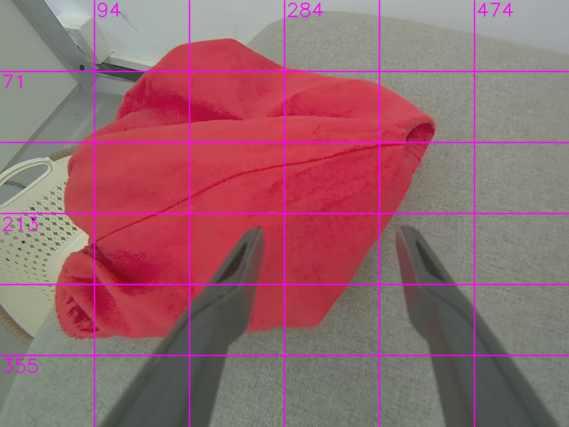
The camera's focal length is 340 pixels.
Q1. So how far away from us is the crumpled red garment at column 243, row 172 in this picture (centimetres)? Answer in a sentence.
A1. It's about 17.8 cm away.

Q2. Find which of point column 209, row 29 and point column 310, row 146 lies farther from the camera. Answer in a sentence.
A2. Point column 209, row 29 is the farther one.

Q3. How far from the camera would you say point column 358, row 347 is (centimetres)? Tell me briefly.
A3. Approximately 17.9 cm.

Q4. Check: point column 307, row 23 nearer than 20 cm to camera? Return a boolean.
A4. False

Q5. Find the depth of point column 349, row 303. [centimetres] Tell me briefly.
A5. Estimated at 19.1 cm.

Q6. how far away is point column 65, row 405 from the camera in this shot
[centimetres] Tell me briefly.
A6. Looks like 19.7 cm.

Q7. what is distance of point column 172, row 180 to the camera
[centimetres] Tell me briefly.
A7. Approximately 19.0 cm.

